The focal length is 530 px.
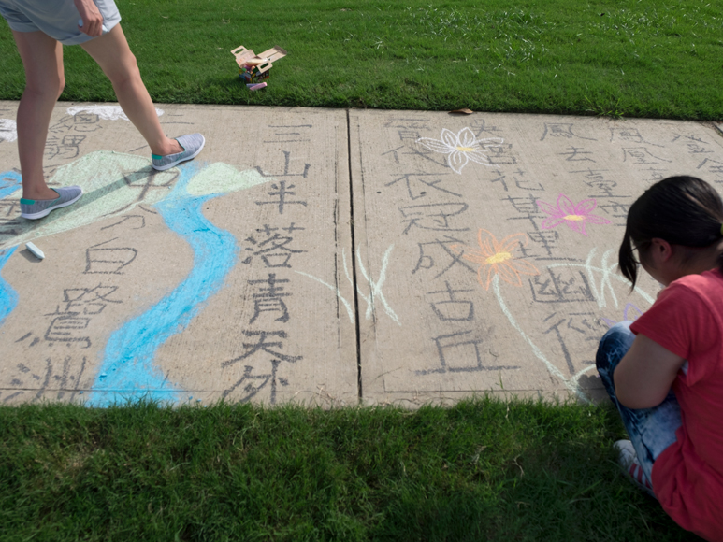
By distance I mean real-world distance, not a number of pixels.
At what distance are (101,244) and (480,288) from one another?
1.92 metres

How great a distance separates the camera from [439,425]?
2.00 meters

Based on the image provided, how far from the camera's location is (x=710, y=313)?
1.45m

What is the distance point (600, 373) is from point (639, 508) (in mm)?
504

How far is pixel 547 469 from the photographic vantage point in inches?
74.6

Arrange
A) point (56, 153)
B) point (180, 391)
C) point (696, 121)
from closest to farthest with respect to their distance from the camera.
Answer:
point (180, 391)
point (56, 153)
point (696, 121)

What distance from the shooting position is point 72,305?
241 centimetres

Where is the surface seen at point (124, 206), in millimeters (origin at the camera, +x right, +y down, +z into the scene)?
(-1314, -361, 2985)

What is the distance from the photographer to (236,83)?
4.05 meters

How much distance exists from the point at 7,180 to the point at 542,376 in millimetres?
3072

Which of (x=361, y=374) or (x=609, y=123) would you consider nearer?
(x=361, y=374)

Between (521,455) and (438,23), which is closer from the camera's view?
(521,455)

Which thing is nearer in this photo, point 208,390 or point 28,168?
point 208,390

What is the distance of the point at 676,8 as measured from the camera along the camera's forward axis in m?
5.72

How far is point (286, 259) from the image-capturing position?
2671 millimetres

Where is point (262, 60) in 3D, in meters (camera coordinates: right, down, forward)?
(-0.73, -1.56, 3.96)

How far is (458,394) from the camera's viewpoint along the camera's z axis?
2.14m

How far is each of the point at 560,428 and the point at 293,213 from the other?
1725 mm

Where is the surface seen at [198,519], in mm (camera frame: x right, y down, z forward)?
(-516, 788, 1701)

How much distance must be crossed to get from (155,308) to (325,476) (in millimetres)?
1128

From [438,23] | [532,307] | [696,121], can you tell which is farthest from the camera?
[438,23]

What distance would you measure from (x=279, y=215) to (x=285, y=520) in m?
1.65

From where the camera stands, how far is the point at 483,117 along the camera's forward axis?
152 inches
